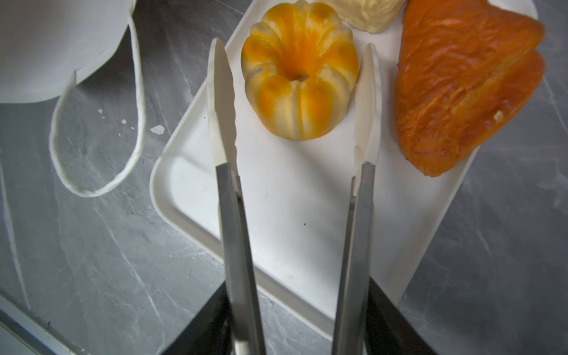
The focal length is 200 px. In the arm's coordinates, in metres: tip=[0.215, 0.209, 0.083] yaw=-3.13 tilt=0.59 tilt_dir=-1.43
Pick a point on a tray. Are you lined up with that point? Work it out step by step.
Tray: pixel (294, 175)
Going straight down, the gripper lands at: (302, 246)
Offset right in the picture: about -0.005 m
Offset up in the picture: about 0.056 m
Picture right, in the arm's axes = (cos(yaw), sin(yaw)) = (cos(-3.13), sin(-3.13)) = (-1.000, -0.012)
Picture up, in the arm's axes = (-sin(yaw), cos(yaw)) = (0.012, -1.000)
Move = offset right * picture right + offset up * picture up = -0.005 * (-1.000, -0.012) + 0.056 * (0.012, -1.000) = (0.006, -0.056) m
Target = tip + move = (0.215, 0.209) + (0.006, -0.056) = (0.221, 0.153) m
Length of the move = sqrt(0.006^2 + (-0.056)^2) = 0.056 m
Lined up (within 0.02 m)? 0.056 >= 0.02, so no
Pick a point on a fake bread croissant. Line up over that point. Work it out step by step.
Fake bread croissant: pixel (472, 65)
Going straight down, the gripper lands at: (302, 246)
Offset right in the picture: about 0.110 m
Offset up in the picture: about 0.115 m
Picture right, in the arm's axes = (cos(yaw), sin(yaw)) = (cos(-3.13), sin(-3.13)) = (-1.000, -0.012)
Picture up, in the arm's axes = (-sin(yaw), cos(yaw)) = (0.012, -1.000)
Move = offset right * picture right + offset up * picture up = 0.110 * (-1.000, -0.012) + 0.115 * (0.012, -1.000) = (-0.109, -0.116) m
Target = tip + move = (0.215, 0.209) + (-0.109, -0.116) = (0.106, 0.093) m
Length of the move = sqrt((-0.109)^2 + (-0.116)^2) = 0.159 m
Lined up before the move (within 0.02 m)? 0.159 >= 0.02, so no
